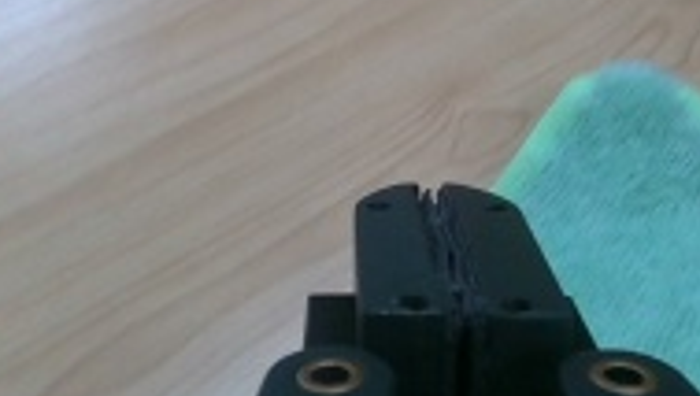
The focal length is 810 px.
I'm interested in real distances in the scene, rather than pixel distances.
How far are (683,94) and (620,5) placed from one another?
0.066 meters

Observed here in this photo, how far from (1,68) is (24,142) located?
2.7 cm

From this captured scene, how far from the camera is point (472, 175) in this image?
22.3 cm

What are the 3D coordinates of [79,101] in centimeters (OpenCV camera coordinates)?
(-7.3, -2.5, 22.2)

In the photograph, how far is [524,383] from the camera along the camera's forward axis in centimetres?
8.2

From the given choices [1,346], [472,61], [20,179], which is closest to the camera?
[1,346]

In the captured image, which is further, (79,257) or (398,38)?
(398,38)

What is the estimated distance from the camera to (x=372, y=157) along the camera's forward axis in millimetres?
222

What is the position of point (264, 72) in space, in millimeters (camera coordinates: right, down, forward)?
(-24, -36, 237)

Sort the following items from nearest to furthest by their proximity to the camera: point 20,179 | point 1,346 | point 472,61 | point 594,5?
point 1,346, point 20,179, point 472,61, point 594,5

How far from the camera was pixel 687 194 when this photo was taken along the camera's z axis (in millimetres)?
222

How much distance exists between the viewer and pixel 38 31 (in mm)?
236

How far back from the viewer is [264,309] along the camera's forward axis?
19.1 cm

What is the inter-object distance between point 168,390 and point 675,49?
0.194 meters

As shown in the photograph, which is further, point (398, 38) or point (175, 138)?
point (398, 38)

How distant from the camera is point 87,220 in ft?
0.656

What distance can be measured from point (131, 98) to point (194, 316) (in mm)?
70

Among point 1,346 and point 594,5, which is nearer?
point 1,346

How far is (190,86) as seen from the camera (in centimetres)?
23.0

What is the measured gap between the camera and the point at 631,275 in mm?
208

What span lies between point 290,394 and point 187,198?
141 millimetres

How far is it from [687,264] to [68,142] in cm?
16.7

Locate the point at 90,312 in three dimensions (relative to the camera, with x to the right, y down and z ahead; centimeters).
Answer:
(-5.9, 2.7, 18.5)
